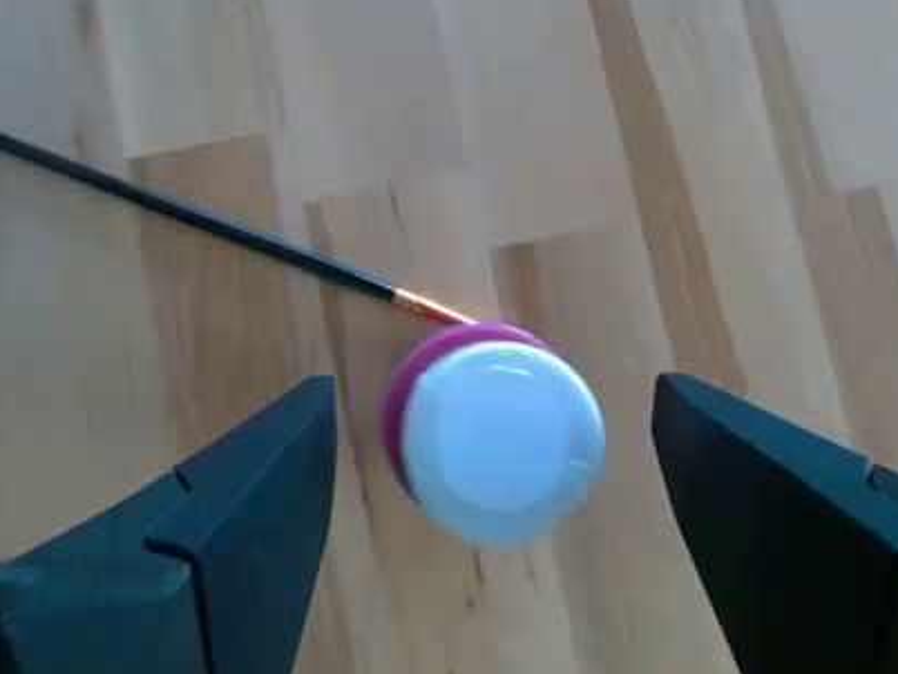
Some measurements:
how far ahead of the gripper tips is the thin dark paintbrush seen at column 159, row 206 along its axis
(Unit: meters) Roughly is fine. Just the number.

0.09

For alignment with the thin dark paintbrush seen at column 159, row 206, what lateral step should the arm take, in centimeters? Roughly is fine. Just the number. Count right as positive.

-9

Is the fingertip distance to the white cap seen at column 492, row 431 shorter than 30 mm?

Yes

